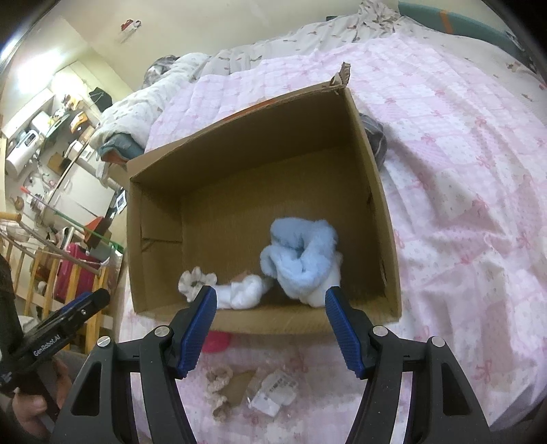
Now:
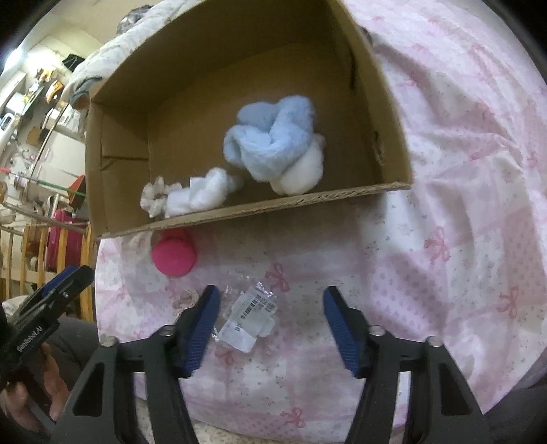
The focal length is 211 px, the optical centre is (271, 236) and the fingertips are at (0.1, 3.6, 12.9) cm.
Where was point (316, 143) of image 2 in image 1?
[335, 265]
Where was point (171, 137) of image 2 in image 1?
[204, 227]
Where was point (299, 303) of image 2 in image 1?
[315, 381]
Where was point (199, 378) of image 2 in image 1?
[227, 433]
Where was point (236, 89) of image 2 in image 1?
[266, 195]
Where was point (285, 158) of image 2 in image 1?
[313, 285]
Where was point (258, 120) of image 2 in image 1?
[289, 236]
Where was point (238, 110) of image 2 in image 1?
[271, 223]
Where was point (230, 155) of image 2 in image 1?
[267, 270]
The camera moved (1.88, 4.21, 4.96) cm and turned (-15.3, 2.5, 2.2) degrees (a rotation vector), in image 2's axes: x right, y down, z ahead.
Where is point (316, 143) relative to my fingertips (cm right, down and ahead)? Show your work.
Match in image 1: (335, 265)
Lens distortion: too large to triangulate
Depth by eye ≈ 14.0 cm
Right of the camera ≈ 3.2 cm
Down from the camera ≈ -6.8 cm
From the fingertips = (right, down, depth) - fingertips = (3.2, -6.8, 14.0) - (0.1, 3.6, 12.9) = (3.1, -10.4, 1.1) cm
Between the fingers? no
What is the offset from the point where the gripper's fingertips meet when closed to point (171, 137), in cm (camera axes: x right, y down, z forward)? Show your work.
Match in image 1: (204, 227)
Lens distortion: too large to triangulate
Depth by eye ≈ 22.8 cm
Right of the camera ≈ -13.0 cm
Down from the camera ≈ -12.8 cm
From the fingertips = (right, down, depth) - fingertips = (-13.0, -12.8, 22.8) - (0.1, 3.6, 12.9) = (-13.1, -16.4, 9.9) cm
Between the fingers? no
